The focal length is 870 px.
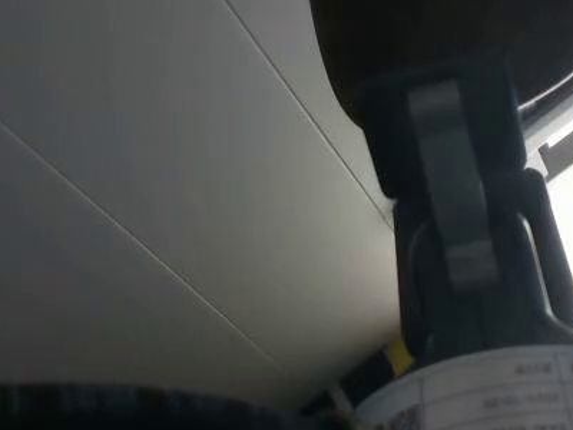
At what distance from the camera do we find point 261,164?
1780 millimetres

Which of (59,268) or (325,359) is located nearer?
(59,268)

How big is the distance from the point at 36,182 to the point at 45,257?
0.178 meters

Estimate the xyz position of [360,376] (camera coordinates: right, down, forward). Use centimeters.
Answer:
(20.3, 44.5, 239.0)

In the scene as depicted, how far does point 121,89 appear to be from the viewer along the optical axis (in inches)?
61.02

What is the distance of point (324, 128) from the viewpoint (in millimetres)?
1803

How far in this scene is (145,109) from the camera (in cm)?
159.6

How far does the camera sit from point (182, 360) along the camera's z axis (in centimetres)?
206.5

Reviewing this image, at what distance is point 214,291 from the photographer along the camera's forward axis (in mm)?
1968

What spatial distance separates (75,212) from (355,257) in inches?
27.43

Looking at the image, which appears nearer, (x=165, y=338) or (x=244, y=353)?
(x=165, y=338)

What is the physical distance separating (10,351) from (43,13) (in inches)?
29.35

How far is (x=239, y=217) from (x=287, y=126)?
231 millimetres

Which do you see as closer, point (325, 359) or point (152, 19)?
point (152, 19)

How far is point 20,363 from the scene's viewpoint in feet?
6.096

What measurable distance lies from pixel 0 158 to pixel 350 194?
2.438 ft

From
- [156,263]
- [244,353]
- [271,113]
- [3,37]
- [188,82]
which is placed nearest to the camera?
[3,37]

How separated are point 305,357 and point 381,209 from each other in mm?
479

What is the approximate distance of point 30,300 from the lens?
176.1 cm

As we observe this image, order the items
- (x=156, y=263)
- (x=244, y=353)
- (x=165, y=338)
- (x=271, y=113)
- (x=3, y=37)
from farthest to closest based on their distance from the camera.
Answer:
(x=244, y=353) → (x=165, y=338) → (x=156, y=263) → (x=271, y=113) → (x=3, y=37)

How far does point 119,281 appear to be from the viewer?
1.827m

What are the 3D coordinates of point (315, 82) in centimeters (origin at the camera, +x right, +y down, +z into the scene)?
(5.8, -26.0, 170.8)

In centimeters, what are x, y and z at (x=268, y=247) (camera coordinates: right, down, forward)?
(-4.0, 7.2, 194.5)
